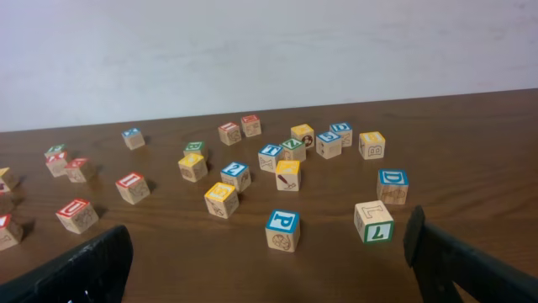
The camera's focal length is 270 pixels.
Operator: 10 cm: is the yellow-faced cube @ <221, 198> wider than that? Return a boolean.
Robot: false
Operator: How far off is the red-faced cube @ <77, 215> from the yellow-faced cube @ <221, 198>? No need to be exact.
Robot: 19 cm
